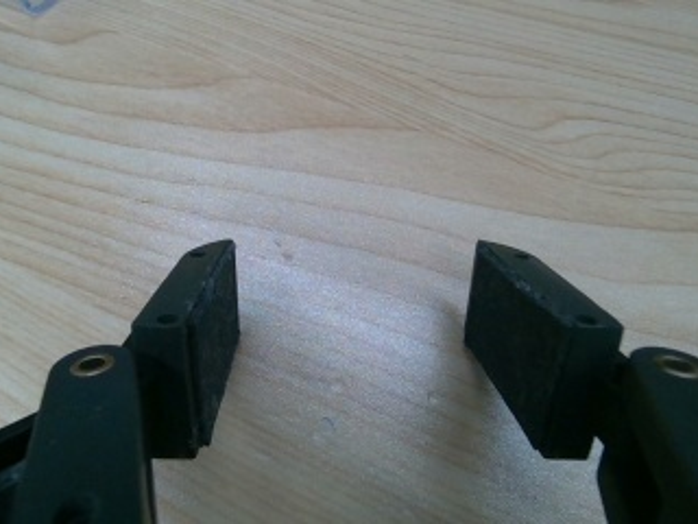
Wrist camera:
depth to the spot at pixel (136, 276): 4.4 inches
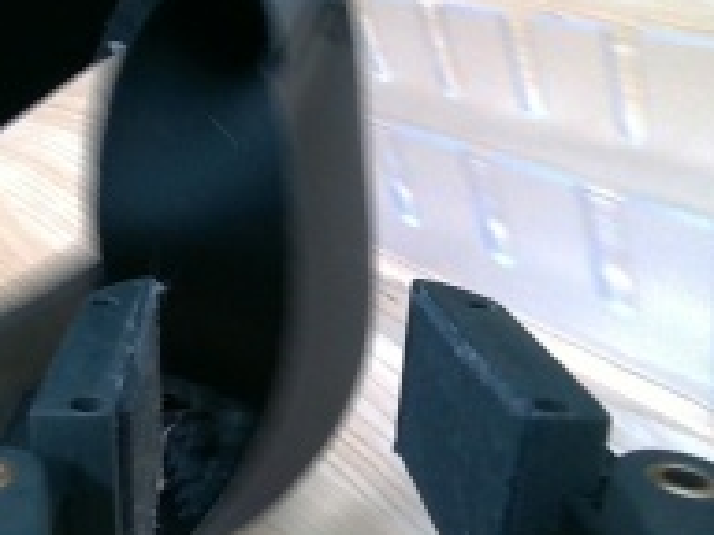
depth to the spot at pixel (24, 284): 14.4 inches
